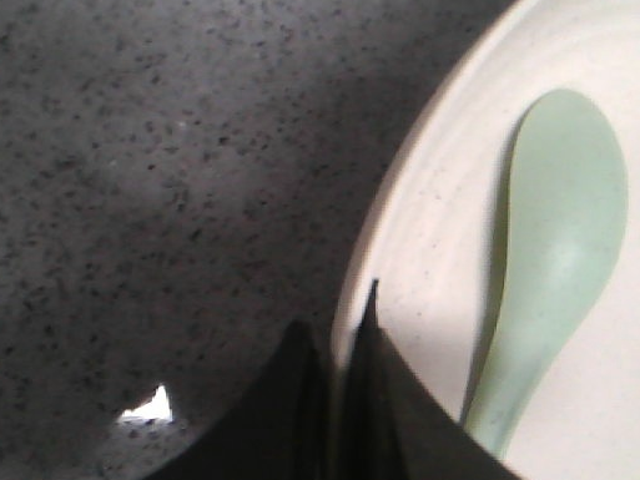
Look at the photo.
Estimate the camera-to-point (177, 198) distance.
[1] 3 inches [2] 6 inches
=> 2
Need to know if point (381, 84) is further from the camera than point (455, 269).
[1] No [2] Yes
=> 2
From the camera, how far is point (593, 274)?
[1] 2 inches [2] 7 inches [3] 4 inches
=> 2
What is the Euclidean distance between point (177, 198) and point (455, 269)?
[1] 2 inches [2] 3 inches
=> 2
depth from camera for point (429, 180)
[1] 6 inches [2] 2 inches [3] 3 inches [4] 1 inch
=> 1
